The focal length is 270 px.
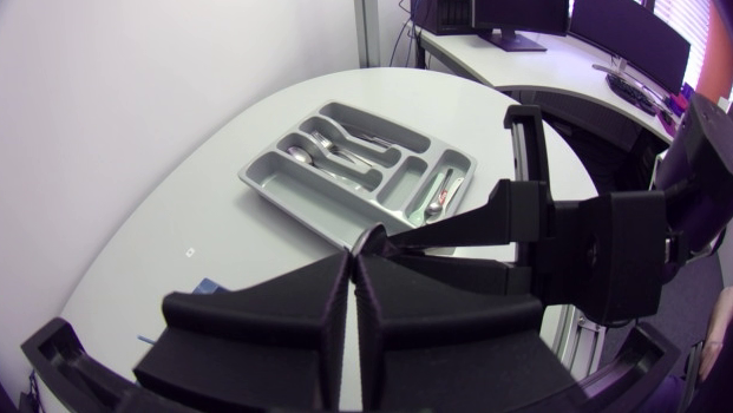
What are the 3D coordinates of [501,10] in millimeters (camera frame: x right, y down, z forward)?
(575, -788, 777)

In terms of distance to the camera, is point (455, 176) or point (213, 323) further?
point (455, 176)

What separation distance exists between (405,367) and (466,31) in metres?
1.385

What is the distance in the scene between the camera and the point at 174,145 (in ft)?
1.812

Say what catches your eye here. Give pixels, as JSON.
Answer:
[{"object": "organizer", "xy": [255, 179]}]

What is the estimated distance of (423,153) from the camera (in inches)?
18.68

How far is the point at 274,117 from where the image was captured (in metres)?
0.654

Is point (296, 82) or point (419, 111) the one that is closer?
point (419, 111)

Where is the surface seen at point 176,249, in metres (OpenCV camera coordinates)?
(-0.365, 0.092, 0.420)

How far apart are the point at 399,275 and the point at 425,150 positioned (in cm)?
47.5

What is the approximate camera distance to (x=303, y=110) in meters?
0.664

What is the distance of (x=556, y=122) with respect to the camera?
1623 millimetres

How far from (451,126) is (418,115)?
0.290 feet

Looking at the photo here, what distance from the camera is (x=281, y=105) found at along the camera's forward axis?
688mm

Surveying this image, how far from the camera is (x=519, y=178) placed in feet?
0.416

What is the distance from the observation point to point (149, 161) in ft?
1.634

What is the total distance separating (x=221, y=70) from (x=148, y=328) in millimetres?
650

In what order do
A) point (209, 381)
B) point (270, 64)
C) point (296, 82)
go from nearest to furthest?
point (209, 381) < point (270, 64) < point (296, 82)
